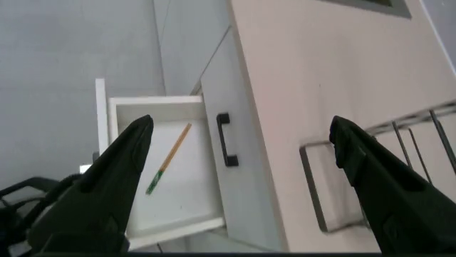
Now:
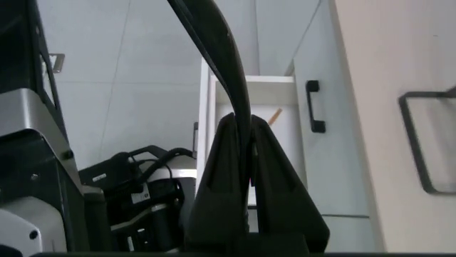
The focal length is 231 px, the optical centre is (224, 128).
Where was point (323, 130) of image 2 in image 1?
[236, 164]
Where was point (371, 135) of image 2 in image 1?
[281, 187]
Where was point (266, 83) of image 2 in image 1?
[175, 104]
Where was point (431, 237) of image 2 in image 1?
out of view
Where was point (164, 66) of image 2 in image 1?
[39, 67]
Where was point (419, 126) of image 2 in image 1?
[314, 172]
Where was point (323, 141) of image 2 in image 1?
[236, 174]
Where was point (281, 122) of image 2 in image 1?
[191, 138]
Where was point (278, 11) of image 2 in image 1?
[180, 21]
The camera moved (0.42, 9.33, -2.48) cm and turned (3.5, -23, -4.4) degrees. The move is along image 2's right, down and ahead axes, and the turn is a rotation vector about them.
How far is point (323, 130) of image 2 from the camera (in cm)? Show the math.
In image 1: (236, 164)
Lens distortion: small
With the camera's turn undone = (236, 164) rotated by (-3.5, 23, 4.4) degrees = (333, 188)
Shift in y = 188 - 130 = 58 px
Pixels from centre = 188 - 128 = 60 px
Depth = (focal length * move down - pixels from centre * move ahead) / shift = (231 * 9.33 - 60 * (-2.48)) / 58 = (2155.23 - (-148.8)) / 58 = 2304.03 / 58 = 39.7 cm
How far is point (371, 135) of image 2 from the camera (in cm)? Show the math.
In image 1: (281, 187)
Lens distortion: small
With the camera's turn undone = (281, 187) rotated by (-3.5, 23, 4.4) degrees = (393, 226)
Shift in y = 226 - 135 = 91 px
Pixels from centre = 226 - 128 = 98 px
Depth = (focal length * move down - pixels from centre * move ahead) / shift = (231 * 9.33 - 98 * (-2.48)) / 91 = (2155.23 - (-243.04)) / 91 = 2398.27 / 91 = 26.4 cm
